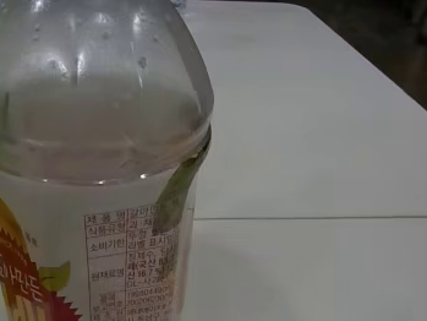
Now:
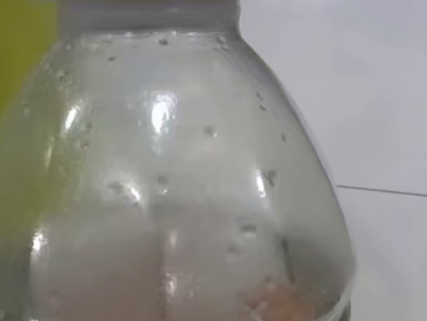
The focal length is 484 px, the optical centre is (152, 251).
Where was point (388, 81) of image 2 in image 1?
[229, 122]
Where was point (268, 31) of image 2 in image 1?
hidden
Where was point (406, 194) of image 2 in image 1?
[274, 218]
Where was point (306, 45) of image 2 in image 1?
hidden
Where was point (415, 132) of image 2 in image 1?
[266, 163]
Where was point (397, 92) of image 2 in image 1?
[239, 131]
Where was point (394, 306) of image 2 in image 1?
out of view
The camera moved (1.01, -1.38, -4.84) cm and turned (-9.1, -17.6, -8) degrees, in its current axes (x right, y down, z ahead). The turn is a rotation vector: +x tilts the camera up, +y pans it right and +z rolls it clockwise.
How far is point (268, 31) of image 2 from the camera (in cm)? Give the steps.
Same point in image 1: hidden, so can't triangulate
Estimated depth: about 52.4 cm
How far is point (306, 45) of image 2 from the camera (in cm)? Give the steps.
Same point in image 1: hidden, so can't triangulate
Estimated depth: about 49.5 cm
